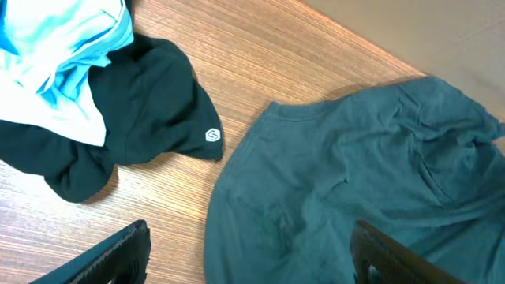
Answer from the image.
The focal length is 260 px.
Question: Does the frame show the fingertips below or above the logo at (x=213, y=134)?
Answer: Below

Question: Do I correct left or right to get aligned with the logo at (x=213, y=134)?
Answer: Left

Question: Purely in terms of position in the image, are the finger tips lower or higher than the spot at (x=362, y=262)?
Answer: Higher

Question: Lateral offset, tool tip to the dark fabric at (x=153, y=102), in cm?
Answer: Left: 11.4 cm

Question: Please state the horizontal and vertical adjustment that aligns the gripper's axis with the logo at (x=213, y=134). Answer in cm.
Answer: Left: 5.0 cm, down: 6.3 cm

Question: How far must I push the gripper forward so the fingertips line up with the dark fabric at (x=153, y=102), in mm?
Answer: 214 mm

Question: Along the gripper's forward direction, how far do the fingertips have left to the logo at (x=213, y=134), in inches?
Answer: 9.0 in

